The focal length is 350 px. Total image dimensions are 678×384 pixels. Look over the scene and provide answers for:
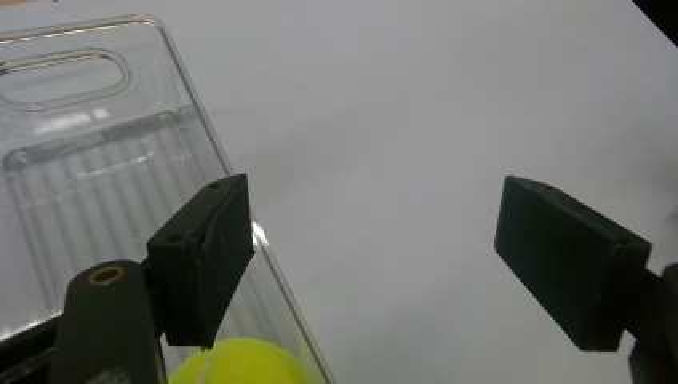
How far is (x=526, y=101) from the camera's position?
0.32m

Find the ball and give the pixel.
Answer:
(240, 364)

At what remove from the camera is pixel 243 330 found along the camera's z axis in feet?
0.64

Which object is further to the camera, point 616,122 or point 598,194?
point 616,122

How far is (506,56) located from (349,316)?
0.29 m

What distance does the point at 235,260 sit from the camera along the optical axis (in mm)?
85

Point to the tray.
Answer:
[88,168]

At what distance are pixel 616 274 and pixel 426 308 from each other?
166 mm

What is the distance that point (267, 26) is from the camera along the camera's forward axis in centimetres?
27.6

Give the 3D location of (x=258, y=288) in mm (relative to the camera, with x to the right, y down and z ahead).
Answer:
(-48, 57, 204)

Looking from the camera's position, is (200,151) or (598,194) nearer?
(200,151)

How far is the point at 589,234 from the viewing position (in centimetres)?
7.2

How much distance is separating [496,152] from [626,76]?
0.737 feet

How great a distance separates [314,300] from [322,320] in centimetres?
1.3

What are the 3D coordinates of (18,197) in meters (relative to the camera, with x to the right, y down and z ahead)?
(-0.172, 0.003, 0.185)

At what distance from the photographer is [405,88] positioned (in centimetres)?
28.8

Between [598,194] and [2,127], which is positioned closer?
[2,127]

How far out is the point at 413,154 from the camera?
10.46 inches

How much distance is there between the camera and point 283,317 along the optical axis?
20.2 centimetres
